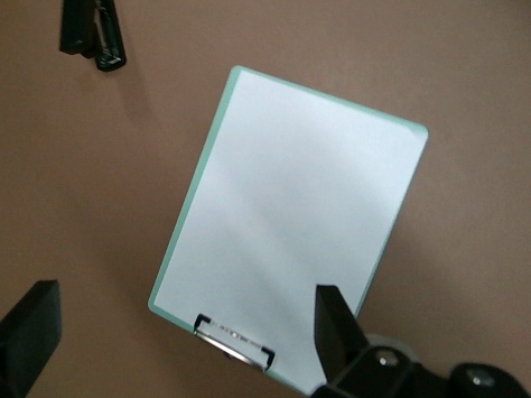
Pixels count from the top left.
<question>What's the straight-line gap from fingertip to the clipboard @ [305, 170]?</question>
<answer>32.8 cm</answer>
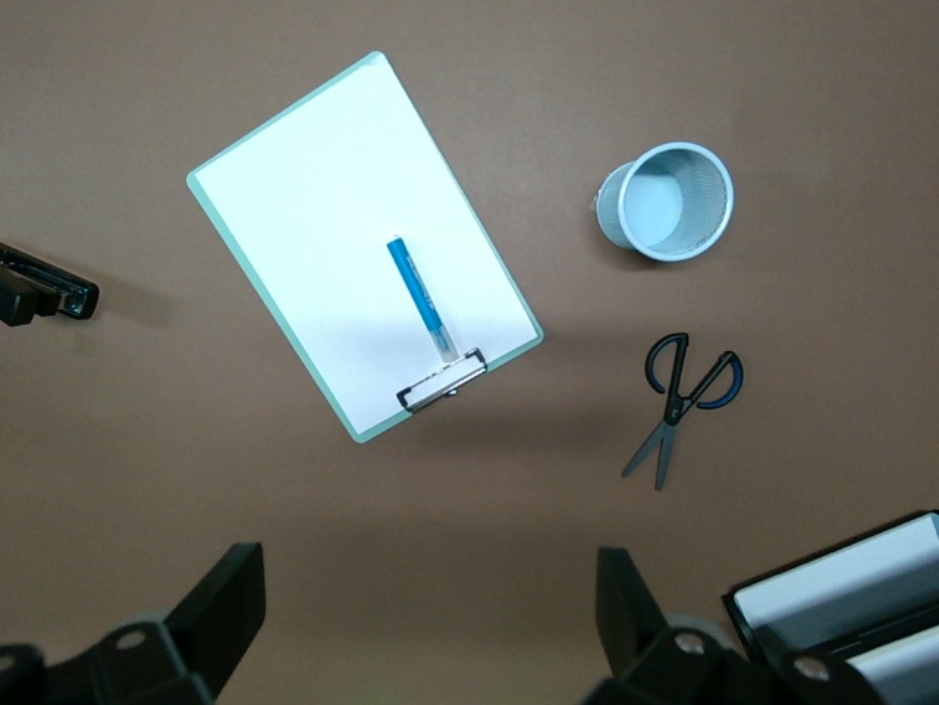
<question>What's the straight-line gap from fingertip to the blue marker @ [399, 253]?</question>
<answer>40.4 cm</answer>
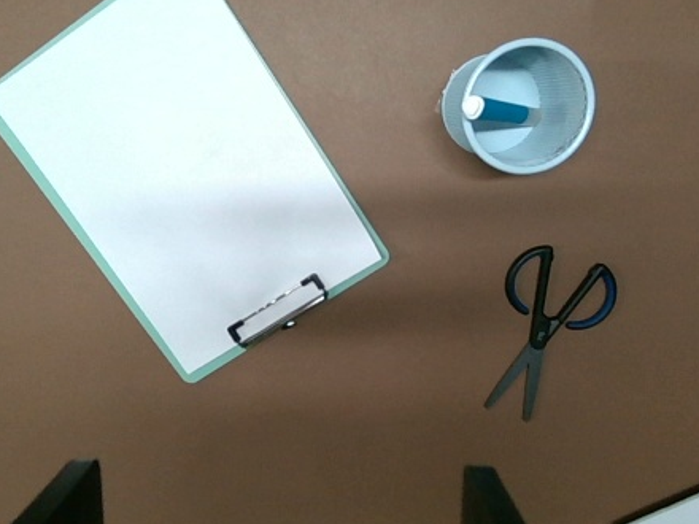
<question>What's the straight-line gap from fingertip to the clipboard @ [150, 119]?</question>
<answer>41.8 cm</answer>
